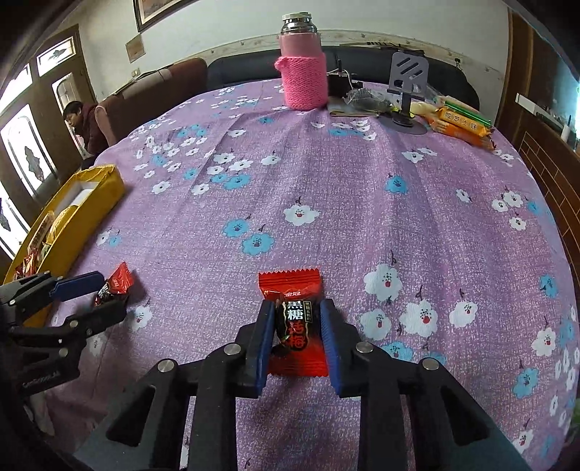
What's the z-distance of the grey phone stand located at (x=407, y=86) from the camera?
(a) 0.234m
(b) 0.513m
a
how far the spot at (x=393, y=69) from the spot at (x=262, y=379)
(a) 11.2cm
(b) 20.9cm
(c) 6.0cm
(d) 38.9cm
d
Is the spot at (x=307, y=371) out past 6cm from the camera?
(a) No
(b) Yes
b
